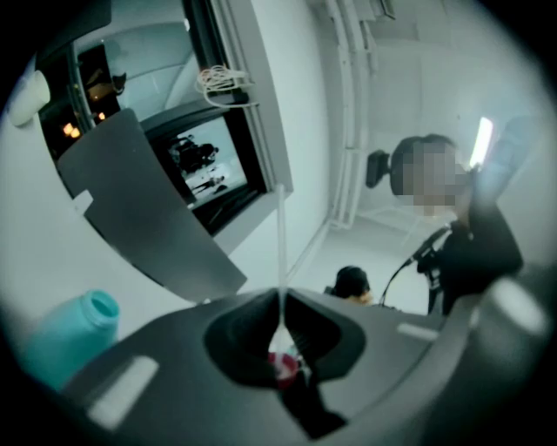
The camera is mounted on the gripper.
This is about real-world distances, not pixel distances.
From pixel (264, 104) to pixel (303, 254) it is 175.7 centimeters.
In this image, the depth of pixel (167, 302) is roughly 29.2 centimeters.
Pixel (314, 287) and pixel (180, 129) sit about 219.0 centimeters from each other.
